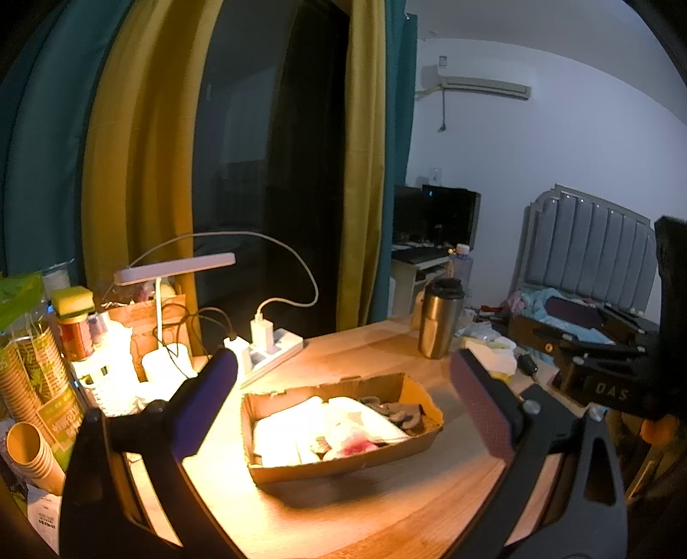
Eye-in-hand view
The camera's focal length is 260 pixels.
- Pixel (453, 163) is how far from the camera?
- 1887 mm
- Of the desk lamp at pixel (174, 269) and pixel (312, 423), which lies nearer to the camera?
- the desk lamp at pixel (174, 269)
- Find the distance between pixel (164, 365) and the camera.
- 346 mm
